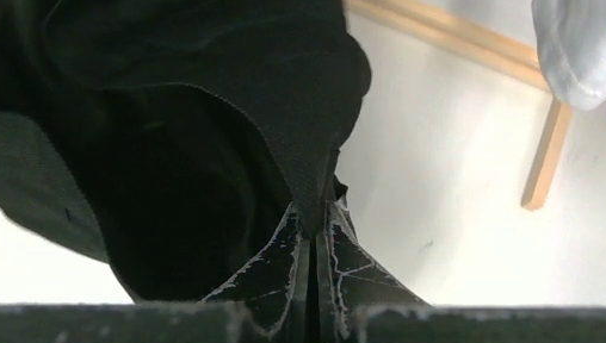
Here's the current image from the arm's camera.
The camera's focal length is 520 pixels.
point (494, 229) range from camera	0.492m
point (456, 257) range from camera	0.484m
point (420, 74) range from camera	0.536m
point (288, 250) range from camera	0.104m
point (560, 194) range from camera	0.502m
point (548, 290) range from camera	0.476m
